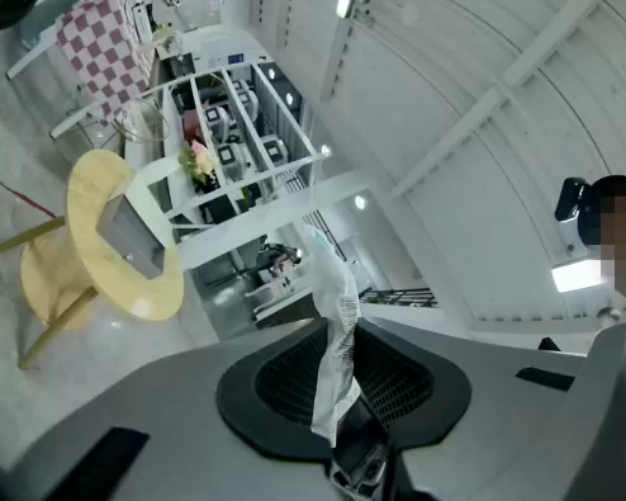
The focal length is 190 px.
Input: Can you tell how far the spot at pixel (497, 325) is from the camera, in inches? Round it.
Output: 65 inches
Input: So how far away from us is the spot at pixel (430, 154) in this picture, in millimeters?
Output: 1433 millimeters
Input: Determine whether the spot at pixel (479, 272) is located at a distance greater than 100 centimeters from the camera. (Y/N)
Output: Y
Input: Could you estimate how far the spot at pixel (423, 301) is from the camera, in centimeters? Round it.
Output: 427 centimeters
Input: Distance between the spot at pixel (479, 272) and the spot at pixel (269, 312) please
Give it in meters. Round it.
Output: 3.41 meters
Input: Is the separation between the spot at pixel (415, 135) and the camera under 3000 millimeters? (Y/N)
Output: Y
